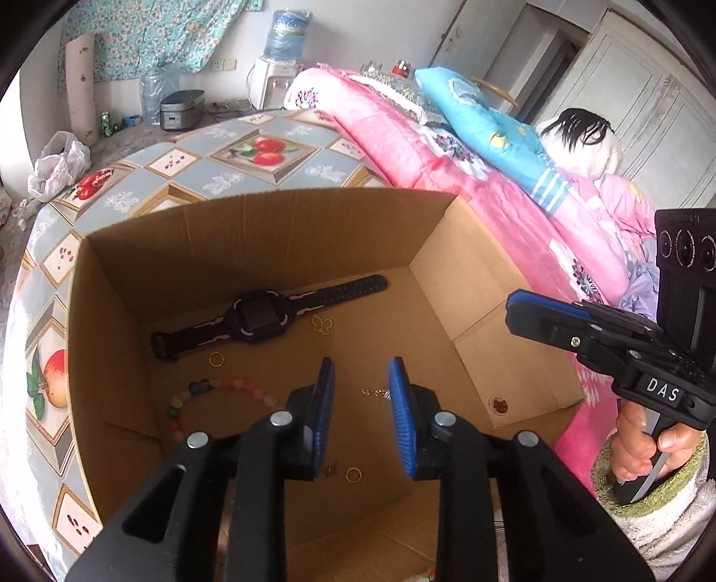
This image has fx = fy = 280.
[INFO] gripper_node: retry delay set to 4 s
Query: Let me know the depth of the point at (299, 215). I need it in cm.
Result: Its depth is about 18.1 centimetres.
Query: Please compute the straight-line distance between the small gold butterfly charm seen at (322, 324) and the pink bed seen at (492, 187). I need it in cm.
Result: About 44.6 centimetres, straight-line.
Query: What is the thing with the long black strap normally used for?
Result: It is a watch, normally worn on the wrist to tell the time.
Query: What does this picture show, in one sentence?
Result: It shows a gripper over an open cardboard box containing a watch and small pieces of jewellery, in a room with a pink-covered bed.
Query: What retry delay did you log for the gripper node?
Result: 4 seconds
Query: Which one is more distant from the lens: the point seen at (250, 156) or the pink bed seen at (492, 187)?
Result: The pink bed is further away.
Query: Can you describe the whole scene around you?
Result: An open cardboard box holding a black watch, a beaded bracelet and some small jewellery sits on a table with a fruit-patterned cover. Behind it are a bed with pink bedding, a water dispenser and a flowery curtain. On the right, a hand holds another black gripper.
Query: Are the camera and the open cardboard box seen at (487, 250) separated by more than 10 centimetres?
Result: Yep
